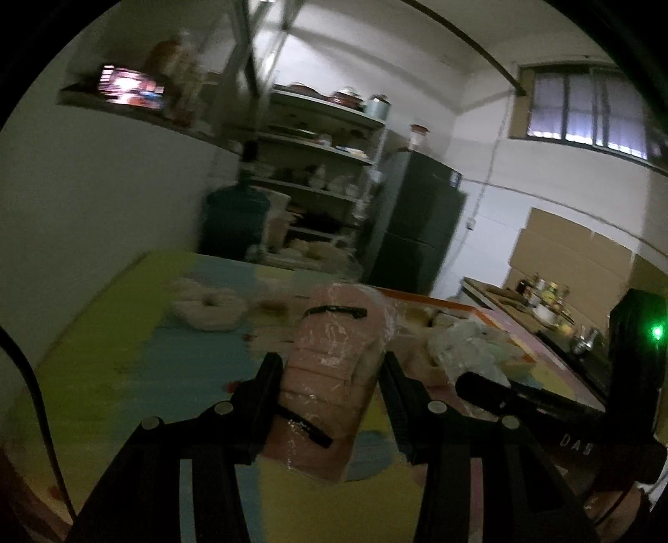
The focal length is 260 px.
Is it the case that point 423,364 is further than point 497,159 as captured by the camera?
No

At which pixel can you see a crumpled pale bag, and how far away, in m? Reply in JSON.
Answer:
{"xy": [468, 351], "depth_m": 0.158}

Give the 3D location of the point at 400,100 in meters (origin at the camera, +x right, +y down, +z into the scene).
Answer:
(0.685, -1.926, 1.999)

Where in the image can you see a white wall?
[105, 209]

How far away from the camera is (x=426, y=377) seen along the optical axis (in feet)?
0.954

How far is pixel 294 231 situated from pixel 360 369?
1980mm

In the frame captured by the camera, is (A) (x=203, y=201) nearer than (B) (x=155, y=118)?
No

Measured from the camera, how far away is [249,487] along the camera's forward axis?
138 mm

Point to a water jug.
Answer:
(238, 222)

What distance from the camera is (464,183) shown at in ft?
6.837

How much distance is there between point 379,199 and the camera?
2.196 m

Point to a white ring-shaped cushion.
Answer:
[209, 307]

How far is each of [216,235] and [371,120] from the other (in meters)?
1.646

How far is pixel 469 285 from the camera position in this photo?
4.292 ft

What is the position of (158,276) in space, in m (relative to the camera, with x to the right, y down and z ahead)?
(-0.295, -0.025, 0.361)

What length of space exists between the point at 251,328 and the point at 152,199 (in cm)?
37.1

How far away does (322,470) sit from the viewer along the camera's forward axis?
0.276 ft

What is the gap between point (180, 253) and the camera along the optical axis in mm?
464

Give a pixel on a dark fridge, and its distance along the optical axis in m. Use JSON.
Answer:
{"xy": [418, 222], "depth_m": 2.018}

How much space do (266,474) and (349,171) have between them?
2.307 metres

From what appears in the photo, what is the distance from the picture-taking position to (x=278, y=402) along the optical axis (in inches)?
3.86

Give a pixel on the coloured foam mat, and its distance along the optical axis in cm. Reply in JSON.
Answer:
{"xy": [125, 334], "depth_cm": 22.5}

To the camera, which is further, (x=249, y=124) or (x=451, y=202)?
(x=451, y=202)
